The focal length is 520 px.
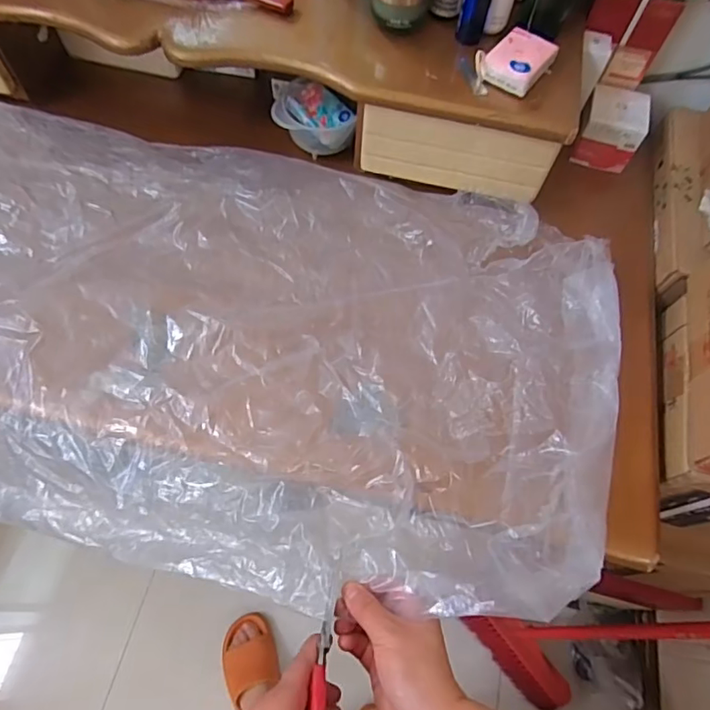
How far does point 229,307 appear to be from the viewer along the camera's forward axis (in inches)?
22.17

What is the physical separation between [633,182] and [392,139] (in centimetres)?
37.6

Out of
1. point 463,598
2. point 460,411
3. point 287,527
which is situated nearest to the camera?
point 463,598

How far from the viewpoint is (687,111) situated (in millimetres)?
684

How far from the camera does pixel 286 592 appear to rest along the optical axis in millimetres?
433

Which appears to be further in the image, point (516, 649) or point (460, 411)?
point (516, 649)

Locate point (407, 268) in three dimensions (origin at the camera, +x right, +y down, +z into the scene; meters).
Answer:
(0.060, -0.100, 0.600)

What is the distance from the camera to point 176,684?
3.544ft

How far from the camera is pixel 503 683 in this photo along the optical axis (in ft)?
3.69

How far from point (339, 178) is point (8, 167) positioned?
0.38 m

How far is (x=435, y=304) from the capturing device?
1.894ft

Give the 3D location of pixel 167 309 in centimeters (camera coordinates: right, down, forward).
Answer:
(-19.6, -4.8, 54.4)

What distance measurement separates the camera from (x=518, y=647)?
3.511 ft

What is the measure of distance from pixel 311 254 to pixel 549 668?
0.98 meters

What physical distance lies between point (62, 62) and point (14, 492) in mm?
594

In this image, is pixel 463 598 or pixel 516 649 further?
pixel 516 649

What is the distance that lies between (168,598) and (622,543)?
3.235 feet

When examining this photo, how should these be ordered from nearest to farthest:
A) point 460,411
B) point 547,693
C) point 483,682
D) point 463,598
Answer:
point 463,598
point 460,411
point 547,693
point 483,682

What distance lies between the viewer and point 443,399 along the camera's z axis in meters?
0.52

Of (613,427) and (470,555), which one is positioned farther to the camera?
(613,427)

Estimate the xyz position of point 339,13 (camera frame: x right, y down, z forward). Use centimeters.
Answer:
(-1.8, -40.9, 62.3)

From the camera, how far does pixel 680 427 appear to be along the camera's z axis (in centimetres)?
54.2

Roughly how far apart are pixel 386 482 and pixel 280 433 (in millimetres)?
116
